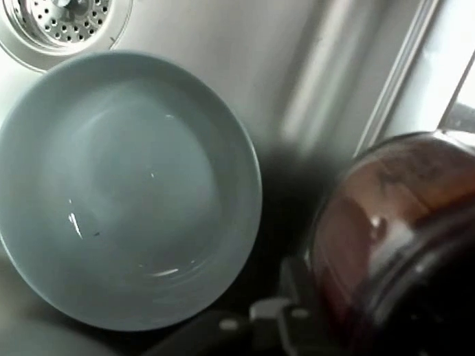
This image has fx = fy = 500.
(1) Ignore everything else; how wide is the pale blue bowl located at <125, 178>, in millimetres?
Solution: around 196mm
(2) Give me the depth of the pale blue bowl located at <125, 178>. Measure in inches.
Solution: around 14.9in
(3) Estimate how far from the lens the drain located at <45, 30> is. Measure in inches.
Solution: around 14.8in
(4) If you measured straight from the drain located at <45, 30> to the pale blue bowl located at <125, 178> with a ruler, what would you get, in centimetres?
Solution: around 12.4cm
